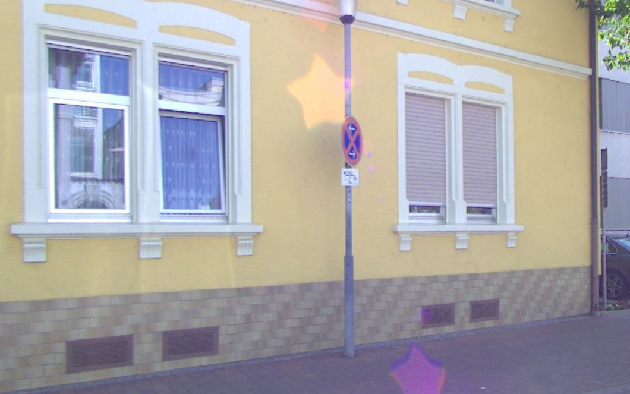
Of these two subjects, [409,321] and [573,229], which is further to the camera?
[573,229]

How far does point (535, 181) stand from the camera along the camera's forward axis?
943 centimetres

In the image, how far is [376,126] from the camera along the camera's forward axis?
8046 mm

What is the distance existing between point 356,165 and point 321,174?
0.53 m

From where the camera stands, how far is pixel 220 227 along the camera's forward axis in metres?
6.95

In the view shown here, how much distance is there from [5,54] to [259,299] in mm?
3494

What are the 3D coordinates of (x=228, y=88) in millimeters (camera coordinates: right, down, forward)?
(-993, -1224, 7187)

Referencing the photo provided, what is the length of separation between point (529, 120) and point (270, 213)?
193 inches

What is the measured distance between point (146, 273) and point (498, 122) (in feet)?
19.0

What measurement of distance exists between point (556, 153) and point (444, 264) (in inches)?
123

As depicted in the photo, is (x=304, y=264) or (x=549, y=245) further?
(x=549, y=245)

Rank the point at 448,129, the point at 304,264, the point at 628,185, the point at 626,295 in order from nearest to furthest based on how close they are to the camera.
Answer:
the point at 304,264
the point at 448,129
the point at 626,295
the point at 628,185

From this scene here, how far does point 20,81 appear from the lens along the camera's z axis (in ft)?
20.0

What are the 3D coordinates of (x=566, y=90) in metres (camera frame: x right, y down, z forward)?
(4.43, -1.81, 9.94)

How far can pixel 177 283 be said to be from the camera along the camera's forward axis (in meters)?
6.63

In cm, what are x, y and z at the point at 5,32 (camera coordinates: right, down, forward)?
(-290, -149, 608)

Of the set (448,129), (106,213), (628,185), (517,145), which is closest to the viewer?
(106,213)

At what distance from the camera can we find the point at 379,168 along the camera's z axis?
799 cm

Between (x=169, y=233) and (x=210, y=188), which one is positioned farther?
(x=210, y=188)

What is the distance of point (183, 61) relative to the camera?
24.5ft

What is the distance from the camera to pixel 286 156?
24.3ft

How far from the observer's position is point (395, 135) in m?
8.15

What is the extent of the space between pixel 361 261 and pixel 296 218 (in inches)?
42.4
